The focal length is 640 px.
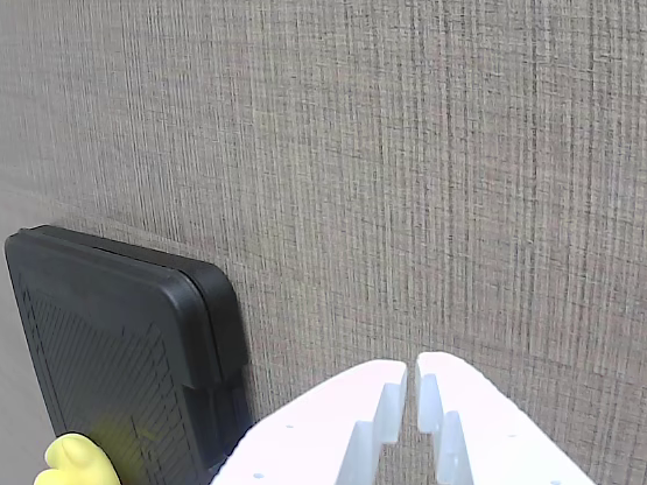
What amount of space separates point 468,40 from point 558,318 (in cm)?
5.5

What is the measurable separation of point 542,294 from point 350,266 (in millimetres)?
46

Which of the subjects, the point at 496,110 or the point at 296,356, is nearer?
the point at 496,110

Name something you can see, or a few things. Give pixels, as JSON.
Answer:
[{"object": "case", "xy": [119, 342]}, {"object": "duck", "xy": [77, 476]}]

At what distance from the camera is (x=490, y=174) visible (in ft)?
0.376

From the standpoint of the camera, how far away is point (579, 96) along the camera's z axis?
0.099m

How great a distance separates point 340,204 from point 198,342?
5.2 cm

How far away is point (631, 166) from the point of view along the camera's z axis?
9.6 centimetres

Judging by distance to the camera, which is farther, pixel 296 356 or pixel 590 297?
pixel 296 356

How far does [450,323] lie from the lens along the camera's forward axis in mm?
131

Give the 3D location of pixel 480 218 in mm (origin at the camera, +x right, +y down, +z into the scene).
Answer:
(30, -4, 119)

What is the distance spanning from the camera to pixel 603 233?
4.06 inches

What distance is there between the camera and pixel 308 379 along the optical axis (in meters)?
0.164

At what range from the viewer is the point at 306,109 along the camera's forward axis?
0.138 m

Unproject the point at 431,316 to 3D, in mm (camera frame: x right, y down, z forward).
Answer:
(23, 16, 133)

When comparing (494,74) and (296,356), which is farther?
(296,356)

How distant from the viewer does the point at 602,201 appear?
0.101 meters

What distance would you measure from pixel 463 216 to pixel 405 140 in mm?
19
